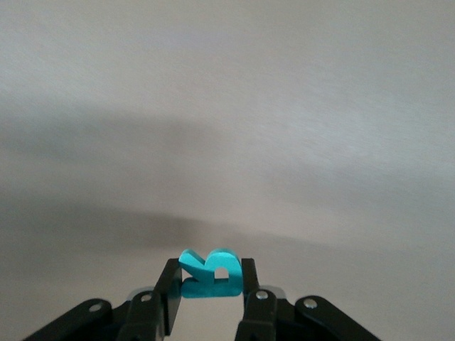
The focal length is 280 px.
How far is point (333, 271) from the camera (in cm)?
23.1
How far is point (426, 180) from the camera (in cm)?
22.4
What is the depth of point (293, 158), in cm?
21.6
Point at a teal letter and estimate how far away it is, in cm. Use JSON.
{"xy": [210, 269], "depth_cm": 14.4}
